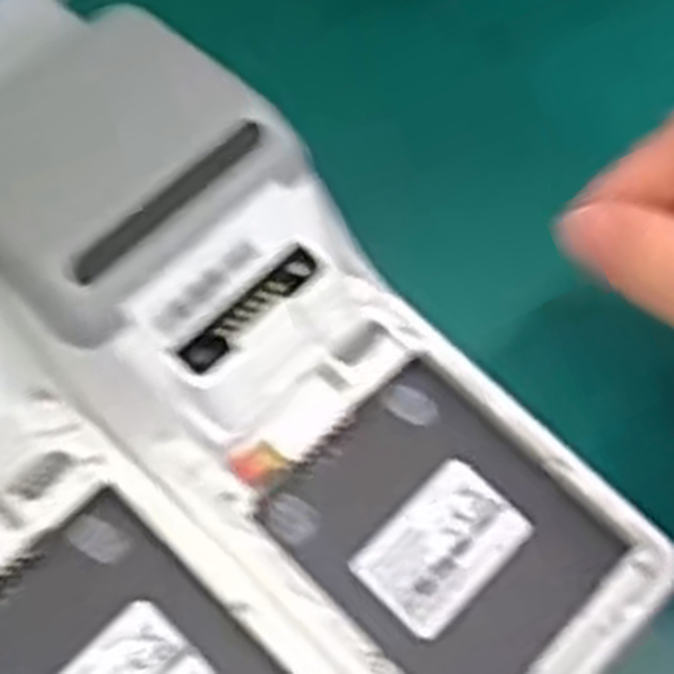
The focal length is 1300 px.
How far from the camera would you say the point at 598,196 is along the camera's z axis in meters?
0.295

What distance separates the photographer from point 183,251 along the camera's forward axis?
313mm

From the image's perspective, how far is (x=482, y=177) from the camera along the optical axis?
0.444 meters

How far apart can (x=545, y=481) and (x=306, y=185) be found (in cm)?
9.7

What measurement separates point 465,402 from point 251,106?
9.6 centimetres

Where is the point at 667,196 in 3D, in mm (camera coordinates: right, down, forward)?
(73, -31, 287)

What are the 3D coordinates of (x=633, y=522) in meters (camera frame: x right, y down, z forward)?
(0.074, 0.045, 0.331)

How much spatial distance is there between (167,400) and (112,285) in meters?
0.032

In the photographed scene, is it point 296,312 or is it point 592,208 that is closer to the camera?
point 592,208

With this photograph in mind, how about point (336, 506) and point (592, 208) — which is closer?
point (592, 208)

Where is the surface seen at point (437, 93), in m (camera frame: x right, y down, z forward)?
(0.035, -0.084, 0.442)

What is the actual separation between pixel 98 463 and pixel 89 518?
13 mm

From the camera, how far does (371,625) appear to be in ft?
1.065

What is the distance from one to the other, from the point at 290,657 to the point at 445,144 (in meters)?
0.197

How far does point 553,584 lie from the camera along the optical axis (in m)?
0.332

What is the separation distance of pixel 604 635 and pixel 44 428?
0.143m

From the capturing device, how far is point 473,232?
451 millimetres

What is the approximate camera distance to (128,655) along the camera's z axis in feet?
1.051

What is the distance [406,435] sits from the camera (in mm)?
346

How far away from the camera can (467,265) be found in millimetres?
455
